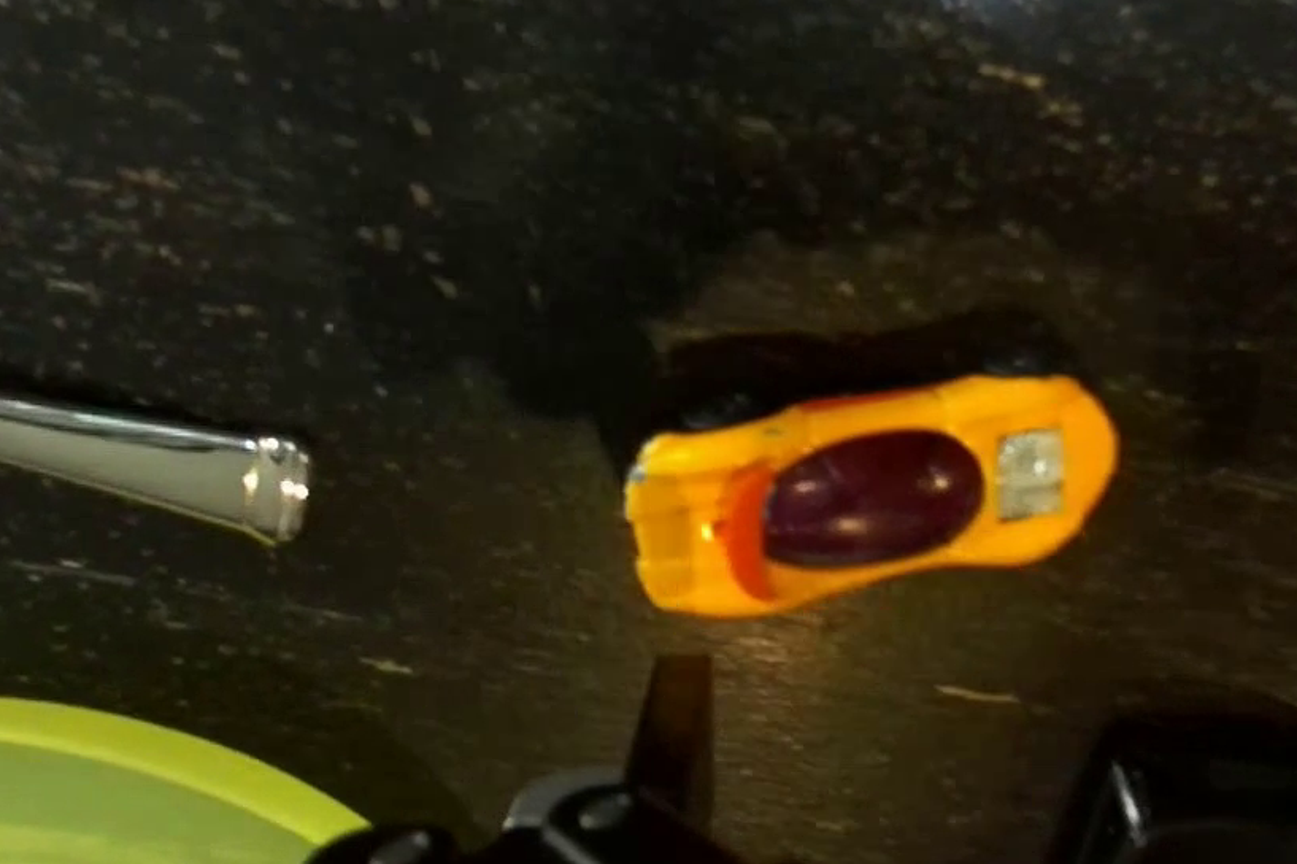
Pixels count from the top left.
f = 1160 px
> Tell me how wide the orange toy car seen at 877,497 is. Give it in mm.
approximately 27 millimeters
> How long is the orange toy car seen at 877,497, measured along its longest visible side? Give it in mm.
approximately 75 millimeters
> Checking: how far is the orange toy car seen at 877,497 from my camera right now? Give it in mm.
approximately 168 millimeters
